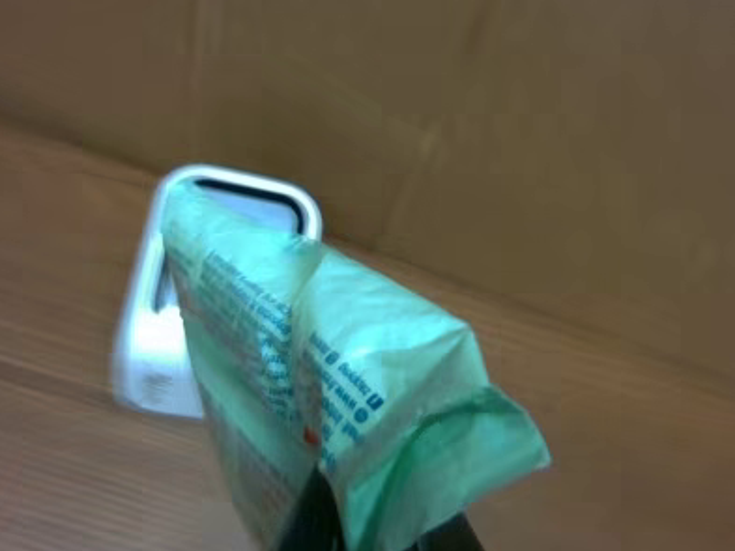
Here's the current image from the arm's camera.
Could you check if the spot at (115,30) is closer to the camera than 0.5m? Yep
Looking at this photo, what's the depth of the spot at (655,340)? 46.5cm
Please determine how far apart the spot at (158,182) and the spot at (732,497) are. 45.9cm
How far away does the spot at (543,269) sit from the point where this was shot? 44.3cm
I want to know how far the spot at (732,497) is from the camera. 41.5cm
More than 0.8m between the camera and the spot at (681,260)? Nope
